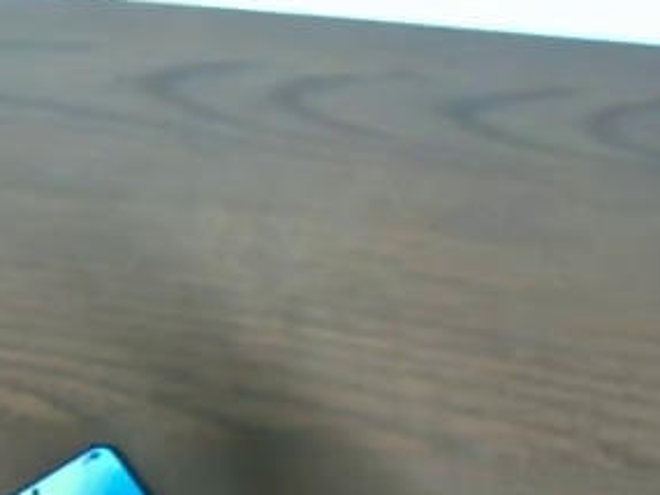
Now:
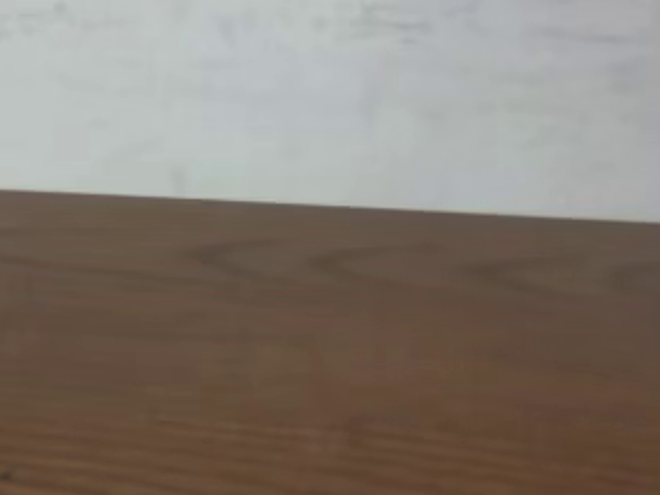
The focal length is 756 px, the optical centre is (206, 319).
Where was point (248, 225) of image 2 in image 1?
[208, 41]
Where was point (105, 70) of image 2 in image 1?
out of view
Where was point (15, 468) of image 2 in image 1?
out of view
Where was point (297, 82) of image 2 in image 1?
out of view
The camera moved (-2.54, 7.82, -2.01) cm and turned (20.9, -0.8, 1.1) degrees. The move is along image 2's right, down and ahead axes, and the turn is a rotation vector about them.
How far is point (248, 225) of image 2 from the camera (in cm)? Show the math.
Match in image 1: (208, 41)
Lens distortion: small
Corrected for the turn = (208, 41) rotated by (-20.9, 0.8, -1.1) degrees = (216, 328)
Shift in y = 328 - 225 = 103 px
Pixels from centre = 328 - 319 = 9 px
Depth = (focal length * move down - pixels from centre * move ahead) / shift = (756 * 7.82 - 9 * (-2.01)) / 103 = (5911.92 - (-18.09)) / 103 = 5930.01 / 103 = 57.6 cm
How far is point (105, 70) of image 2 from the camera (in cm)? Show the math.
Match in image 1: out of view, so can't triangulate
Depth by eye: about 56.7 cm
